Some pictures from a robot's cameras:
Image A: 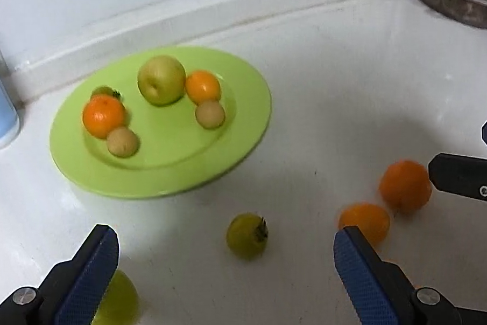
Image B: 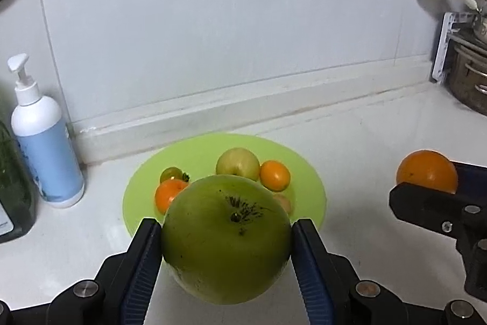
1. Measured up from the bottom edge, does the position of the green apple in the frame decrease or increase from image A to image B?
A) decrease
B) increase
A) decrease
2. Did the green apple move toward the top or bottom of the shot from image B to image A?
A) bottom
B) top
B) top
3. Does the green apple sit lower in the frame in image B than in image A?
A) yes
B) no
A) yes
